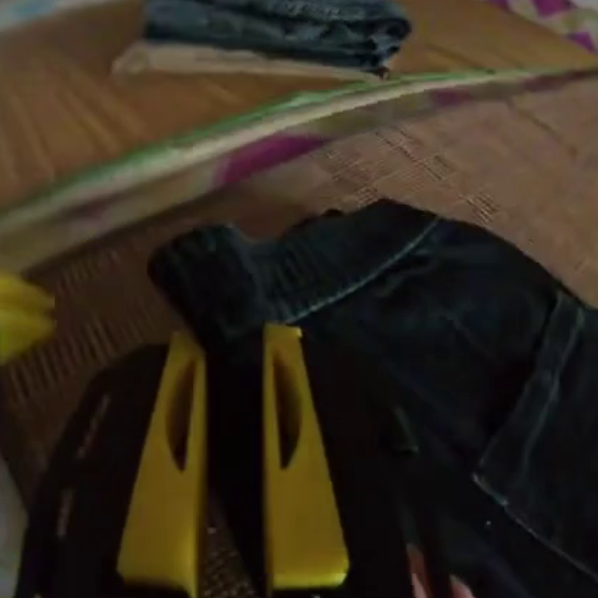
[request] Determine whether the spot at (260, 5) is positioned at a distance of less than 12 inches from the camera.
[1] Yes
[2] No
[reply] 2
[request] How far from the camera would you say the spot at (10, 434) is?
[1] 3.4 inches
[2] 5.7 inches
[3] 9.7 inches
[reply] 3
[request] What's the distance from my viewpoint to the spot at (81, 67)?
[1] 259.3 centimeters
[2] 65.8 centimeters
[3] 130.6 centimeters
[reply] 2
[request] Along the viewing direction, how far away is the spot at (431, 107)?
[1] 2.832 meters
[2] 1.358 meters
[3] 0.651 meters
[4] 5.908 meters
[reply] 3
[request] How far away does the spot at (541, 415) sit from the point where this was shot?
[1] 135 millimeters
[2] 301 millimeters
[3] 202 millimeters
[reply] 2
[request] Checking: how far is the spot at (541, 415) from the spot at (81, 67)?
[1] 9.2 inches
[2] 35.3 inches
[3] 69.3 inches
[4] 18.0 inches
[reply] 2
